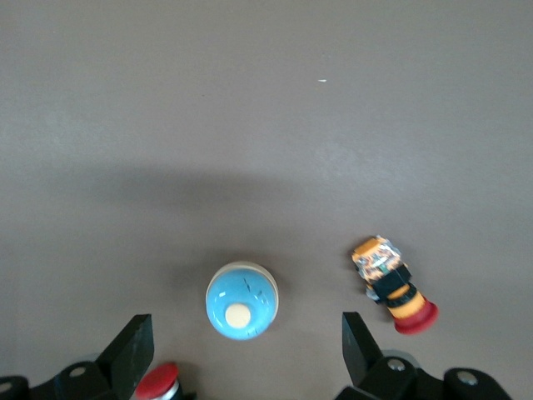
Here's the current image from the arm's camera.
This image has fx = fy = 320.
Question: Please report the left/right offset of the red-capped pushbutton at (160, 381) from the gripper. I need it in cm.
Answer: Best guess: 8.2 centimeters to the left.

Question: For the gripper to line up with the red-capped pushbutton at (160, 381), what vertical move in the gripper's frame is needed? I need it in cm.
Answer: Around 10.8 centimeters down, I think.

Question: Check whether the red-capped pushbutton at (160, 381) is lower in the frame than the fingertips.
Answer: Yes.

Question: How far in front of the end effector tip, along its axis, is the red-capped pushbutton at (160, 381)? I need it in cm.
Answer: 10.1 centimeters ahead.

